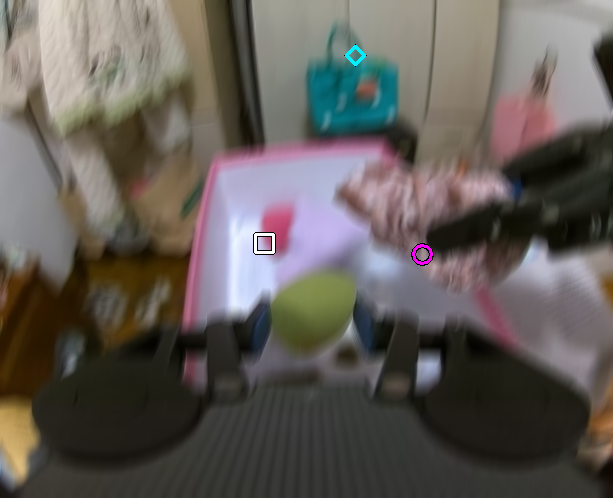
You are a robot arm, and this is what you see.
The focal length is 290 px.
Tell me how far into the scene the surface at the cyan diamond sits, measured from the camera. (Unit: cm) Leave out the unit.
86.9
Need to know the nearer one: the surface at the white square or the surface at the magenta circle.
surface at the magenta circle
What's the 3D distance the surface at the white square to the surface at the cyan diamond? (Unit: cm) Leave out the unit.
87.7
